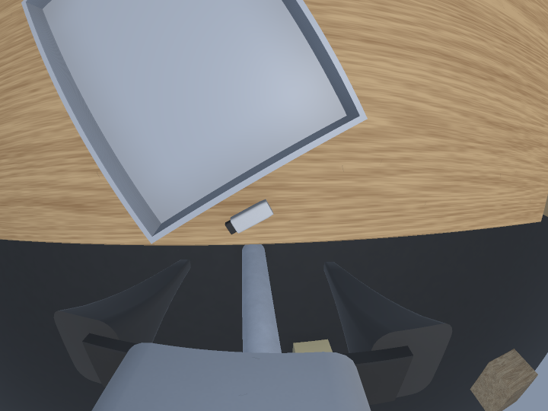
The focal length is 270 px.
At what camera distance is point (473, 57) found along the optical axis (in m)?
0.224

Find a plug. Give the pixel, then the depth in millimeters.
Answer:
(249, 217), 246 millimeters

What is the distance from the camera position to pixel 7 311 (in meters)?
1.050

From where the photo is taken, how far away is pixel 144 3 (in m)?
0.180

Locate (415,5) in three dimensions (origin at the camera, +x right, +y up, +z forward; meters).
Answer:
(0.146, 0.207, 0.203)

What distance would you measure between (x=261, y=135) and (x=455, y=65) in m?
0.230

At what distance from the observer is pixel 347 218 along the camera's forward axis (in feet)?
0.885

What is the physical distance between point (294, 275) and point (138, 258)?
65.6cm

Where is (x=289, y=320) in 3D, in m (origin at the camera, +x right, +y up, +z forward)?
(0.073, -0.533, 1.196)

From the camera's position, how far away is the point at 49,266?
98.9 centimetres

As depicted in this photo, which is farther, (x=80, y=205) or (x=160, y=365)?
(x=80, y=205)

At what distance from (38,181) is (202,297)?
3.240ft

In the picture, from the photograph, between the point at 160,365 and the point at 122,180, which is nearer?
the point at 160,365

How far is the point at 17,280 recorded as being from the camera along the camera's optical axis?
0.993m

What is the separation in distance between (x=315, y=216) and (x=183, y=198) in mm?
127

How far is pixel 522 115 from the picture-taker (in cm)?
25.3

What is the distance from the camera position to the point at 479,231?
1176 mm

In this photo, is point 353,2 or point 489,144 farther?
point 489,144

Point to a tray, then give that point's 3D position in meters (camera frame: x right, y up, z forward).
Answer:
[192, 94], at (-0.070, 0.095, 0.214)
